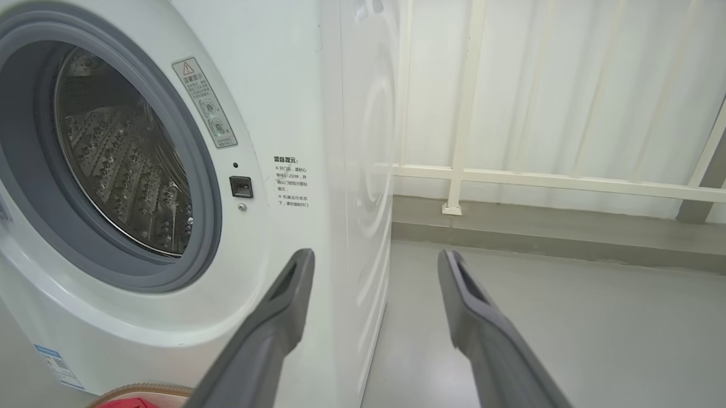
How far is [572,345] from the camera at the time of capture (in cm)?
68.0

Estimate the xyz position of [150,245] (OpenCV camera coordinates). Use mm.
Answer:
(-339, 67, 491)

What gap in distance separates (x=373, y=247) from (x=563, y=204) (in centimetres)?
96.7

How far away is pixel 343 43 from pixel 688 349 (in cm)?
94.9

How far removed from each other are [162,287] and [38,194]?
21.7cm

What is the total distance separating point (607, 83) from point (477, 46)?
435 mm

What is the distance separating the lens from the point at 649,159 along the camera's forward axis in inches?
38.59

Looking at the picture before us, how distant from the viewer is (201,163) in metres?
0.304

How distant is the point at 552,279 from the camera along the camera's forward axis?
910mm

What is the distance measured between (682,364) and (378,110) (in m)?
0.817

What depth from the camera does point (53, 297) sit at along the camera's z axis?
437mm

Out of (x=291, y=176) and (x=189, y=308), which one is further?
(x=189, y=308)

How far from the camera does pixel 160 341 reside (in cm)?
41.8

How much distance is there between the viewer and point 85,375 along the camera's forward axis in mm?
514

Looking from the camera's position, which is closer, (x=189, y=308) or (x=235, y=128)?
(x=235, y=128)

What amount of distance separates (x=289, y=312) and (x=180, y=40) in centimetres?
28.0

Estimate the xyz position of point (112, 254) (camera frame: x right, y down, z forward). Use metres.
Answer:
(-0.361, 0.072, 0.439)

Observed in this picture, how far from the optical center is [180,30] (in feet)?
0.825

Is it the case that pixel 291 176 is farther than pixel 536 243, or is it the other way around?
pixel 536 243

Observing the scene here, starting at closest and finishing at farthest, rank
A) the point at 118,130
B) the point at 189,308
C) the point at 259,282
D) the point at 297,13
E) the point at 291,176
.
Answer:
the point at 297,13 → the point at 291,176 → the point at 259,282 → the point at 189,308 → the point at 118,130

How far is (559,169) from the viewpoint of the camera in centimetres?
105.9

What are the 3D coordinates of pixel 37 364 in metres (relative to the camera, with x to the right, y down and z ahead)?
(-0.715, 0.353, 0.641)

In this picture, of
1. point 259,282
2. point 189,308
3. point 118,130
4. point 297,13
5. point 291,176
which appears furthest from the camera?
point 118,130
